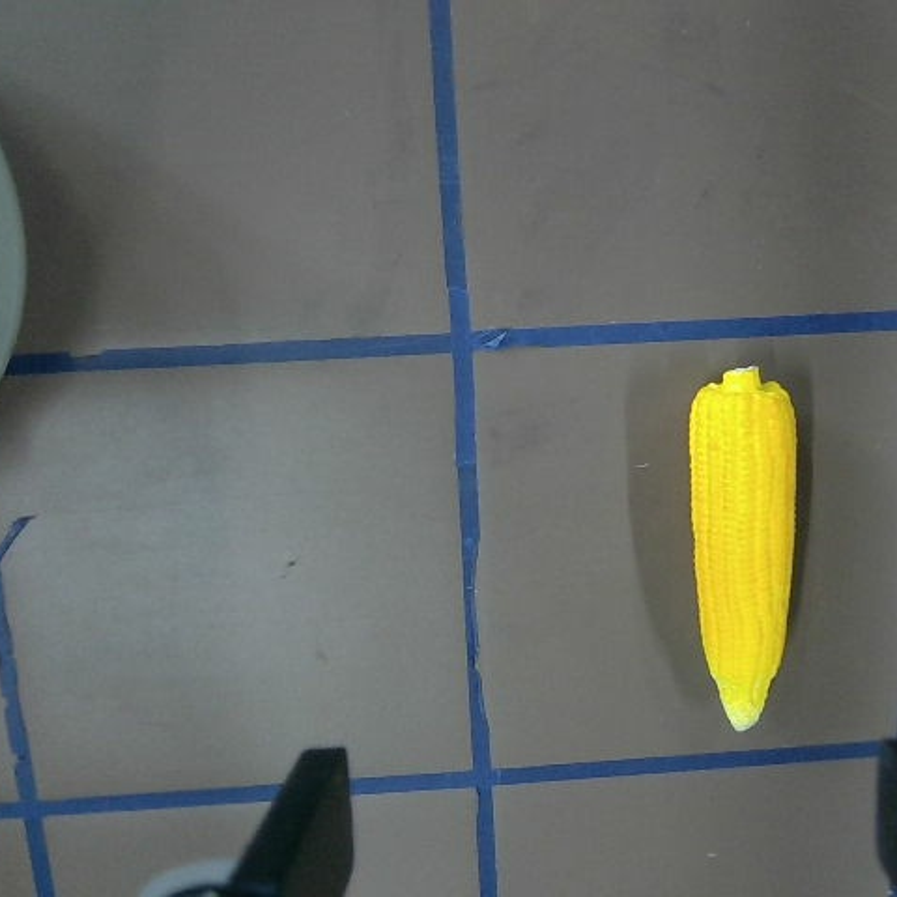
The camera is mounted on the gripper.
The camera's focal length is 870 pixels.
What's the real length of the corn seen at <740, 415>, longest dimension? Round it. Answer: 19 cm
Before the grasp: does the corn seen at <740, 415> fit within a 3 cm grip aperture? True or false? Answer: false
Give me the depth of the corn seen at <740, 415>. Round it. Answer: 40 cm
